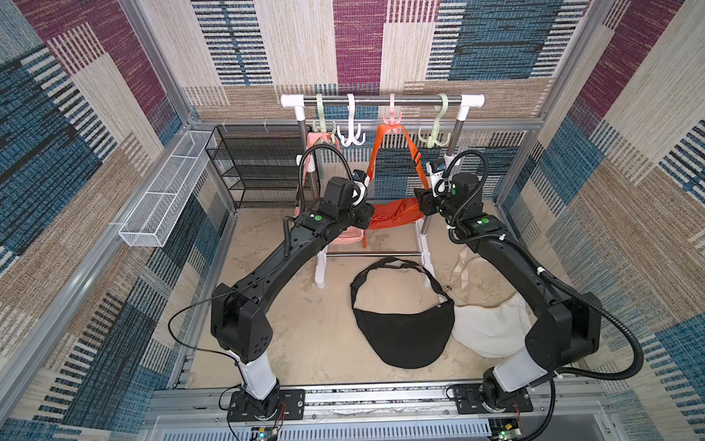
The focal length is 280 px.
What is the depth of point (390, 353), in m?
0.80
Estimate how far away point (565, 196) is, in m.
0.88
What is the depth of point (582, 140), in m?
0.80
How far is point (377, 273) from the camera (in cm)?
99.7
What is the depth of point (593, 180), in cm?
76.4
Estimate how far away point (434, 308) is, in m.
0.89
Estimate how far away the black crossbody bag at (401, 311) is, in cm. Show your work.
Edges: (360, 270), (442, 352)
Real size ≈ 35.7 cm
Apparent size = √((442 − 360)² + (352 − 270)²) = 116 px
Distance from the camera = focal length × real size / apparent size = 280 × 35.7 / 116 = 86.2 cm
